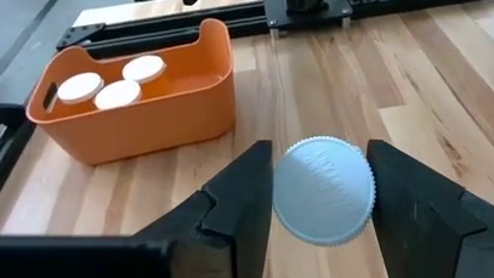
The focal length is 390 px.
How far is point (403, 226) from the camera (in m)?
0.079
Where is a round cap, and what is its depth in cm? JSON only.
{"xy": [323, 175], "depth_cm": 9.4}
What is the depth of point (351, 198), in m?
0.092
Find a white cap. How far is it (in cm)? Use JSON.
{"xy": [120, 94], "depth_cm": 39.4}
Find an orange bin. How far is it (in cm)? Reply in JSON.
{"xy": [174, 119], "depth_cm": 38.6}
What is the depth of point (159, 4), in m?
0.692
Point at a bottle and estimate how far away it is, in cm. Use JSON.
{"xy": [145, 69], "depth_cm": 43.0}
